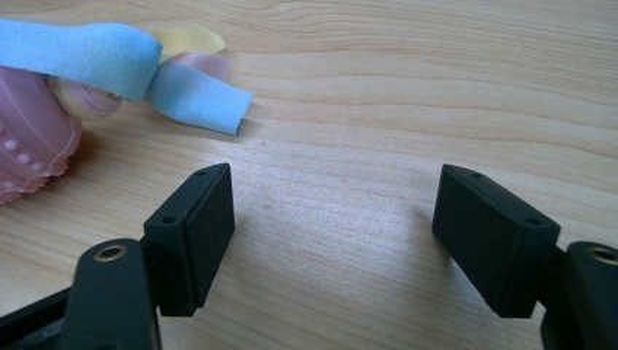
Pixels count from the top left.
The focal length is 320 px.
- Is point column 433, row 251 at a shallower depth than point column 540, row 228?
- nope
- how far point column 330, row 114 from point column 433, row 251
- I get 6.3 centimetres.
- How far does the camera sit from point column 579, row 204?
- That's 10.7 centimetres.
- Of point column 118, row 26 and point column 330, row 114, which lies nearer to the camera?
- The nearer one is point column 118, row 26.
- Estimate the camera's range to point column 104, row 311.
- It's 4.2 centimetres away.
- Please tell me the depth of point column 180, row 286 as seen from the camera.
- 5.9 centimetres or so.
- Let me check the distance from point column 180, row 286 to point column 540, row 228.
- Estimated: 7.0 centimetres.
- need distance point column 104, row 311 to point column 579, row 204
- About 13.7 centimetres, straight-line.
